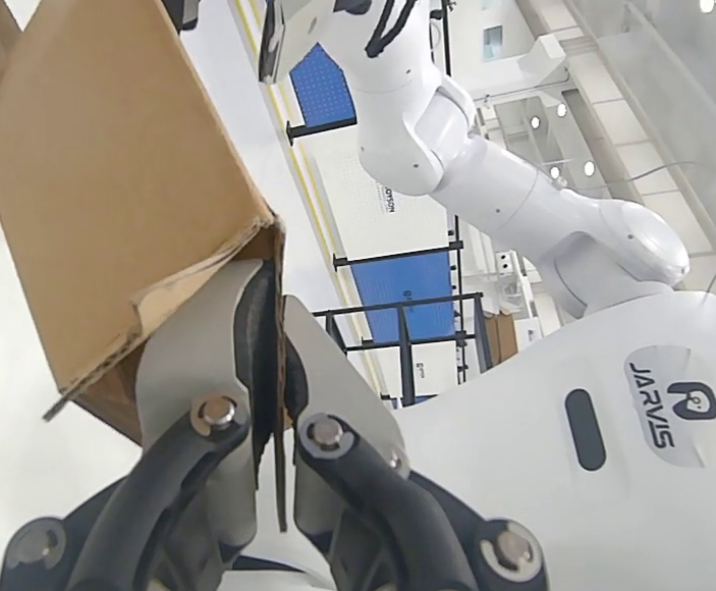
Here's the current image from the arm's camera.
Which is the more faraway one, point 646,178 or point 558,281? Answer: point 646,178
Which is the more faraway one, point 325,582 or point 425,223? Answer: point 425,223
Which is the more faraway one, point 657,152 or point 650,319? Answer: point 657,152
Tell me how far into the scene point 524,421 sits, measured from the camera. Use cm. Just the number. Answer: 47.3
